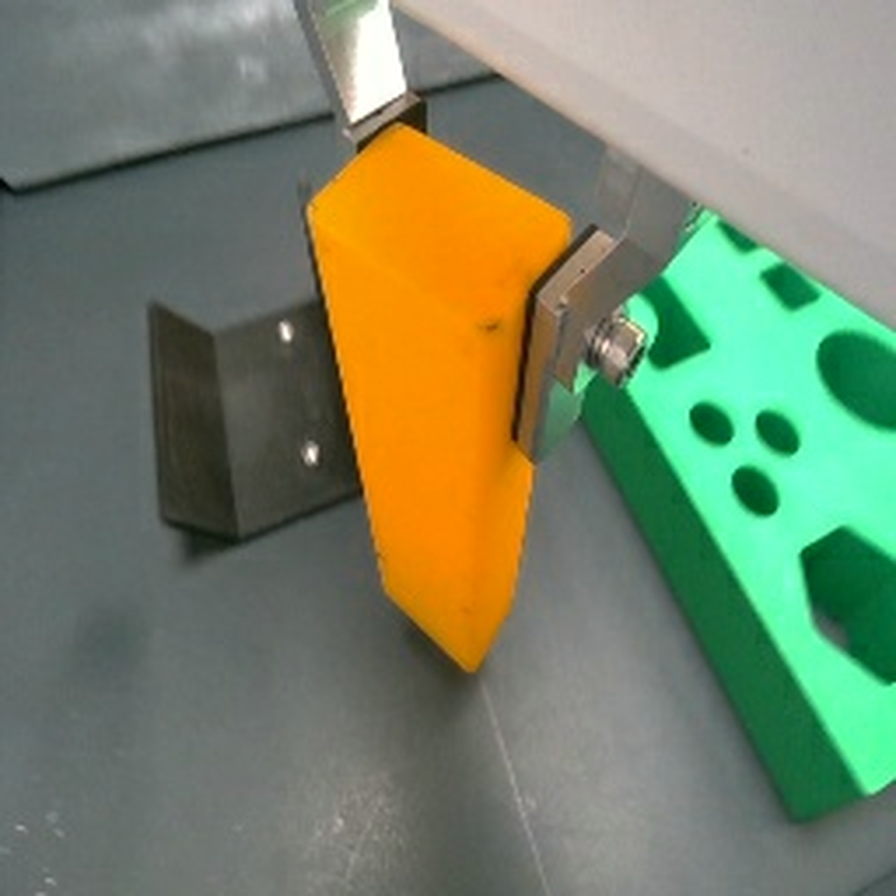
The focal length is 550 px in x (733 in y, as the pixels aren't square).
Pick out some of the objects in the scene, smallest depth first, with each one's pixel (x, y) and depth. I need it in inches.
1. green board with holes: [754, 442], 10.3 in
2. black metal bracket: [250, 421], 12.7 in

